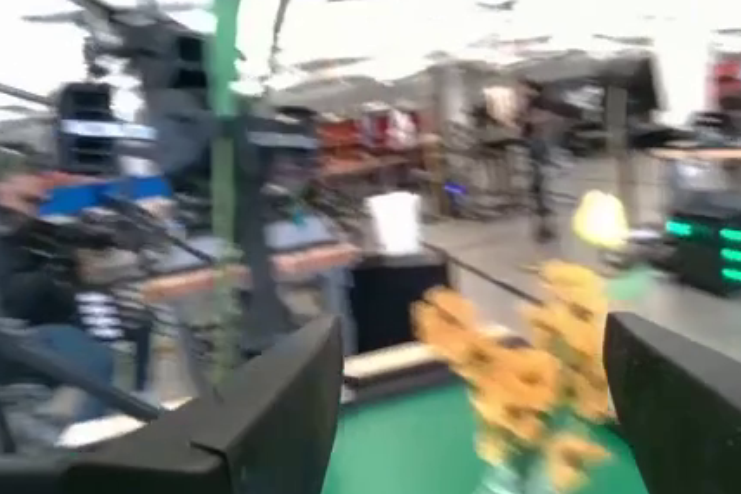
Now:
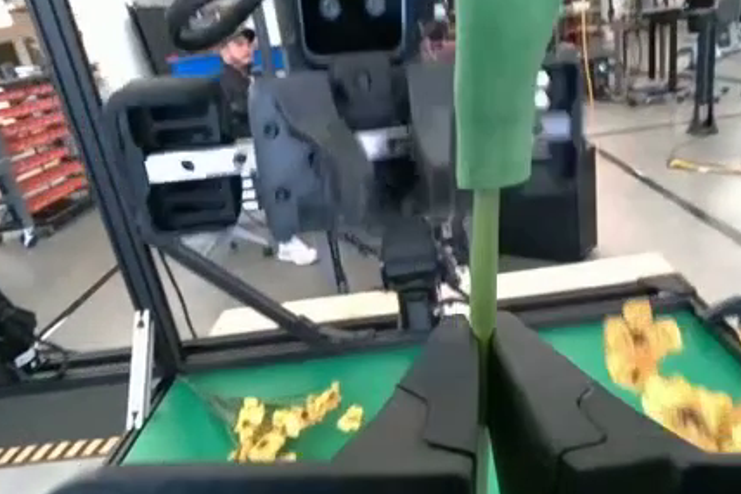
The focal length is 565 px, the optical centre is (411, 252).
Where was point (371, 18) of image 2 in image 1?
moved
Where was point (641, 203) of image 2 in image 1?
[499, 305]
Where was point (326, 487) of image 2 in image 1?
on the gripper
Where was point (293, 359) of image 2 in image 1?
hidden
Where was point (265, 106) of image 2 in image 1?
moved
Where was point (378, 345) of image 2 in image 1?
hidden
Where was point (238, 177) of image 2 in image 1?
moved
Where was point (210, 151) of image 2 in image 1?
moved
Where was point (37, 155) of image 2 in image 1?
out of view
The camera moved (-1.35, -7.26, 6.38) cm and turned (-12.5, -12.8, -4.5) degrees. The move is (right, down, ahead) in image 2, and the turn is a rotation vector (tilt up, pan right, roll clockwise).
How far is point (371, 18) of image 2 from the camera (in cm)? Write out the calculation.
In image 1: it moved, so can't triangulate
Estimated depth ≈ 21.2 cm
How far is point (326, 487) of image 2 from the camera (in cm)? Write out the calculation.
In image 1: it moves with the camera, so can't triangulate
Estimated depth ≈ 3.4 cm
